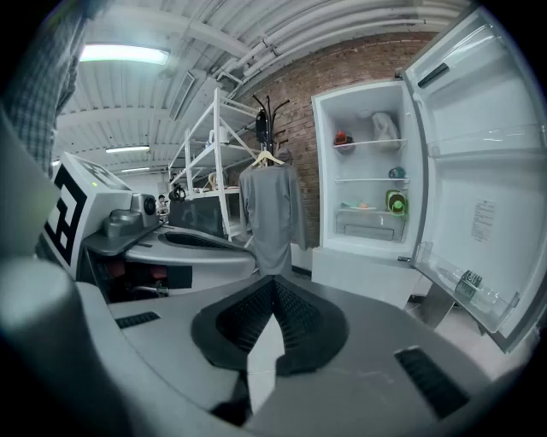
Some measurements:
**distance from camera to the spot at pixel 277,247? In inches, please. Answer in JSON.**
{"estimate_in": 38.3}

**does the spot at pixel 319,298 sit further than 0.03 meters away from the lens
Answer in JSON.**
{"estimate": true}

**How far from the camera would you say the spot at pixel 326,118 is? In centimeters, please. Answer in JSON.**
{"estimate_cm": 59.0}

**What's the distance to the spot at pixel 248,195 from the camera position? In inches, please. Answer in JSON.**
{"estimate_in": 38.0}

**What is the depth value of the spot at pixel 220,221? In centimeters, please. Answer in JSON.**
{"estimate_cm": 112.1}

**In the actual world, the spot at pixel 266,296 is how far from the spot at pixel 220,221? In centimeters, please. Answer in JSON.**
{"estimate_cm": 113.7}

